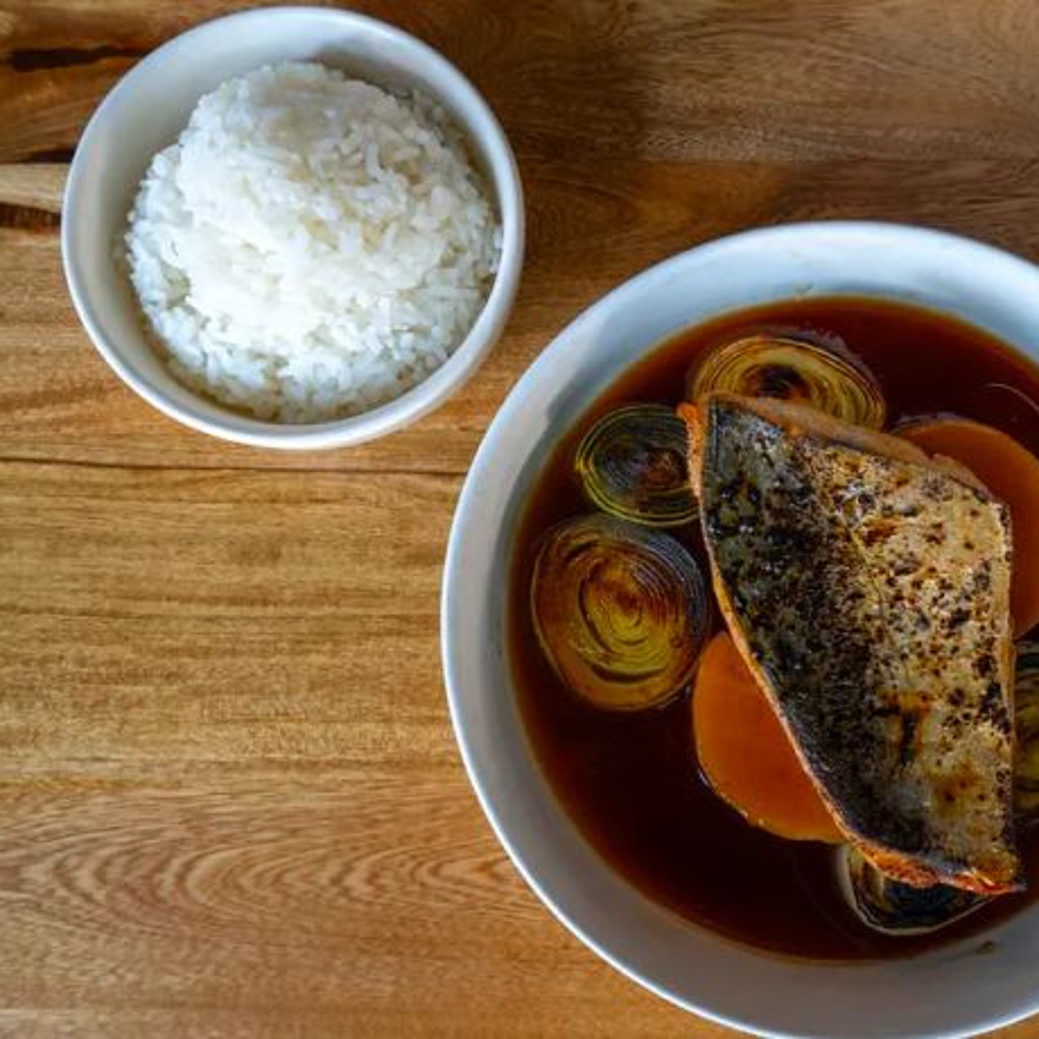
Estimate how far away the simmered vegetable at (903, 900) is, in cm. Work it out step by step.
Endpoints: (835, 853), (983, 907)
Actual size ≈ 3.7 cm
Apparent size = √((983 − 835)² + (907 − 853)²) = 158 px
Focal length ≈ 1320 px
Distance = focal length × actual size ÷ apparent size = 1320 × 3.7 ÷ 158 = 30.9 cm
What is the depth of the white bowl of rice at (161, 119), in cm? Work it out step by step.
Endpoints: (59, 229), (526, 229)
Actual size ≈ 11.8 cm
Apparent size = 526 − 59 = 467 px
Distance = focal length × actual size ÷ apparent size = 1320 × 11.8 ÷ 467 = 33.4 cm
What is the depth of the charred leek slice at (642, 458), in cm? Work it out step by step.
Endpoints: (647, 403), (647, 526)
Actual size ≈ 3.0 cm
Apparent size = 526 − 403 = 123 px
Distance = focal length × actual size ÷ apparent size = 1320 × 3.0 ÷ 123 = 32.2 cm
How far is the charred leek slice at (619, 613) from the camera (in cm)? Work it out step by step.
Endpoints: (619, 519), (619, 712)
Actual size ≈ 4.7 cm
Apparent size = 712 − 519 = 193 px
Distance = focal length × actual size ÷ apparent size = 1320 × 4.7 ÷ 193 = 32.1 cm
